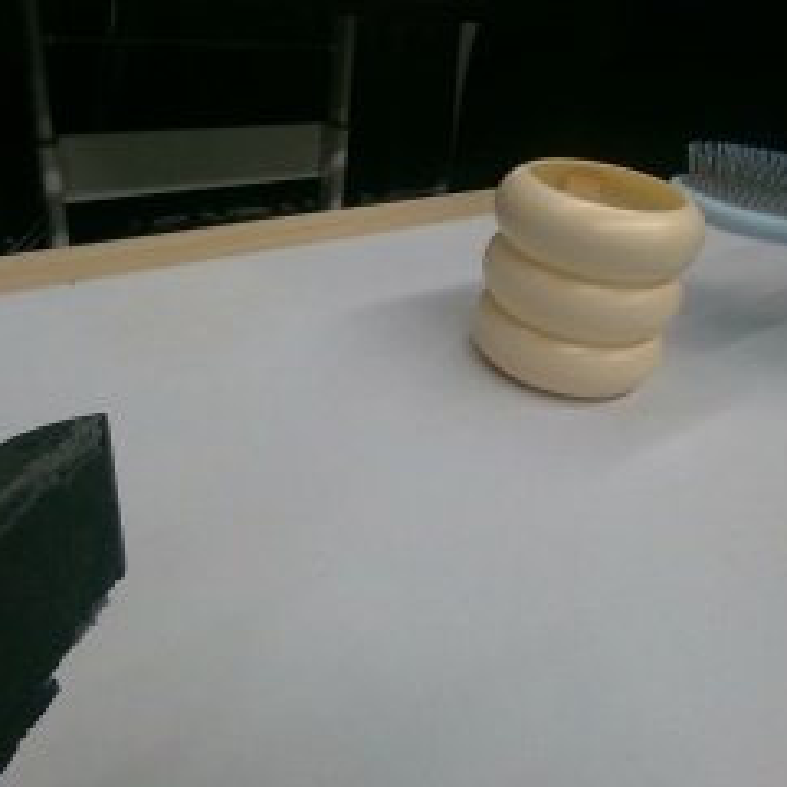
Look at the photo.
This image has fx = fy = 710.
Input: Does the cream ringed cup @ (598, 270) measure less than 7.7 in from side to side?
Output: yes
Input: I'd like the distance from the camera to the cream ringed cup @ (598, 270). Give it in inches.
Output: 12.6 in
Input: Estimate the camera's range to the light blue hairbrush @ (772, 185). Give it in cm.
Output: 41.0 cm
